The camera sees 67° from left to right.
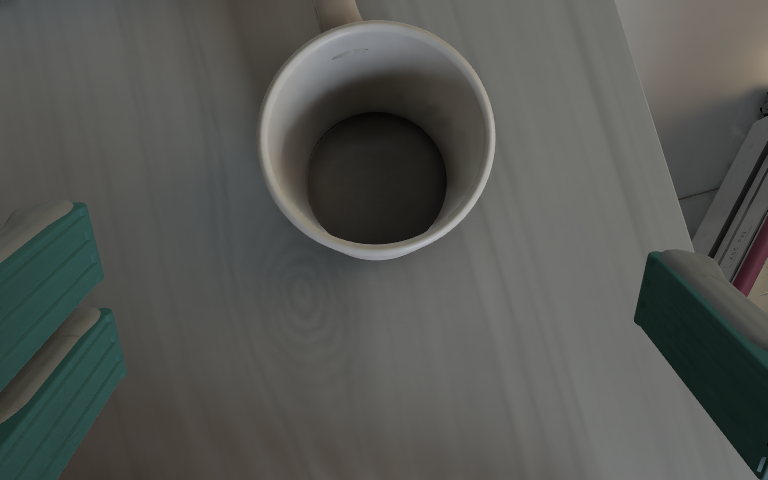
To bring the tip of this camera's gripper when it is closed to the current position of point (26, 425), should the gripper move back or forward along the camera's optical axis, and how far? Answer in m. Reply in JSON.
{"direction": "back", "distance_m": 0.031}

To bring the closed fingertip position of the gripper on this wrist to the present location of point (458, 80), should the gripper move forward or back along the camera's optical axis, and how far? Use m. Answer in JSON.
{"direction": "forward", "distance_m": 0.071}

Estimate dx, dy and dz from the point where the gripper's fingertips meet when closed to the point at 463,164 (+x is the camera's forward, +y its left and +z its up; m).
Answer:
(0.101, -0.034, 0.041)

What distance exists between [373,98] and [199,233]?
0.11 metres

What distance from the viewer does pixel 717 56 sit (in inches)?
42.15

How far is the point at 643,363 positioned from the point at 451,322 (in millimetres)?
96

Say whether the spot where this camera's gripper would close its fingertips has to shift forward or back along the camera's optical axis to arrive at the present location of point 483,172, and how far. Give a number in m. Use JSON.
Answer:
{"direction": "forward", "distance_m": 0.060}

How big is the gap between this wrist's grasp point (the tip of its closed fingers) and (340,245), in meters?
0.06

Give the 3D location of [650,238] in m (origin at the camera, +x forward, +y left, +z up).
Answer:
(0.288, -0.132, 0.001)

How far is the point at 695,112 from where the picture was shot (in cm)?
106.3

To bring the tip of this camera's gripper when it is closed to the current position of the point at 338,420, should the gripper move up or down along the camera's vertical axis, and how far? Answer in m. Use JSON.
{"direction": "down", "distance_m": 0.076}

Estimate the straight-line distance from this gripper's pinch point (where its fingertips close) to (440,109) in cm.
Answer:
12.9

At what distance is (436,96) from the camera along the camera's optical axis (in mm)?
233

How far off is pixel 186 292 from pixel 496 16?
0.680 ft

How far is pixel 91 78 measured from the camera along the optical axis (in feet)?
0.95

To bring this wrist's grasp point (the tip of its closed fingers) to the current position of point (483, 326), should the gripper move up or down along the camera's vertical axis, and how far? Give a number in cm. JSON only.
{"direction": "down", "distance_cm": 3.1}

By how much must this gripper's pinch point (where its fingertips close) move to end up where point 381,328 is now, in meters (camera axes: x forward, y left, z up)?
(0.151, 0.000, -0.032)

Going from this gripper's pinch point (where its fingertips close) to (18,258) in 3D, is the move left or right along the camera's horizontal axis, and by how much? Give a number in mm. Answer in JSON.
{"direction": "left", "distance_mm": 61}

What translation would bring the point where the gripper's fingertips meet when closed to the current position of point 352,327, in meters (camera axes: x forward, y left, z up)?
(0.151, 0.014, -0.032)

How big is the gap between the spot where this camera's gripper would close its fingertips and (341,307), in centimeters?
15.4
